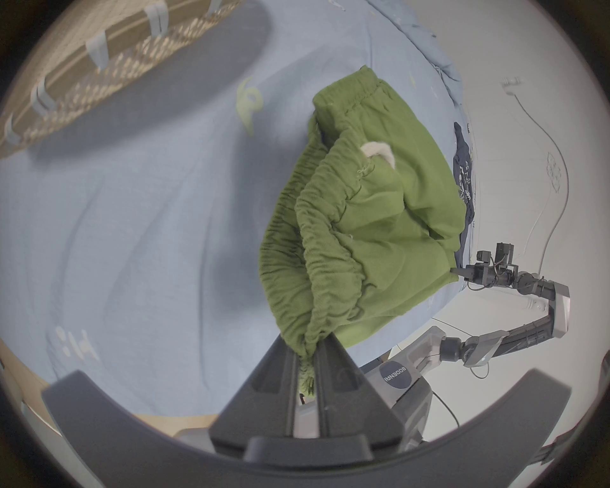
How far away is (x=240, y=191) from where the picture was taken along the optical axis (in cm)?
10.8

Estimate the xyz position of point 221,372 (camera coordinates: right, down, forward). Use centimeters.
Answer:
(-7.2, 11.1, 11.0)

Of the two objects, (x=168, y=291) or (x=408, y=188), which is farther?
(x=408, y=188)

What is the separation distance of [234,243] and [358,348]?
212mm

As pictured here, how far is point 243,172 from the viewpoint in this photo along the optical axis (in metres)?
0.107

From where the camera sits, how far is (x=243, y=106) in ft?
0.317

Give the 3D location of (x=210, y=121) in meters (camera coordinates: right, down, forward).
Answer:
(-0.066, -0.085, 0.088)

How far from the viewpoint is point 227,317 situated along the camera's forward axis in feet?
0.365

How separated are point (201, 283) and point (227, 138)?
0.337 ft

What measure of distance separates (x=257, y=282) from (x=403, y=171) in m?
0.179

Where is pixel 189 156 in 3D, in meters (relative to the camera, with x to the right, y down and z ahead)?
(-0.075, -0.057, 0.086)

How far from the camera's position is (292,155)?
12.4cm

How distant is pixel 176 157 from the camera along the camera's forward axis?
82mm

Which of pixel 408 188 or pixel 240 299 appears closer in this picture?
pixel 240 299

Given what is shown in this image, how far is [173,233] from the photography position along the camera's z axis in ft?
0.288

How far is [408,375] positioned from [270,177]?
1.427 ft

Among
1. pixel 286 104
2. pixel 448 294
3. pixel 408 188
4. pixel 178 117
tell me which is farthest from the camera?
pixel 448 294

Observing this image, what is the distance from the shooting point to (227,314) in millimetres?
111

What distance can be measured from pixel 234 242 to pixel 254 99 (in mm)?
113

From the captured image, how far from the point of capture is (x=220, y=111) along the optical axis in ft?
0.293

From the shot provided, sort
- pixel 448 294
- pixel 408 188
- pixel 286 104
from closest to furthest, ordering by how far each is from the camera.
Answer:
pixel 286 104
pixel 408 188
pixel 448 294

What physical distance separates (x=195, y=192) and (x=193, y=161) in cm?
2.1

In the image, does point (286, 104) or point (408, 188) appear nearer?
point (286, 104)
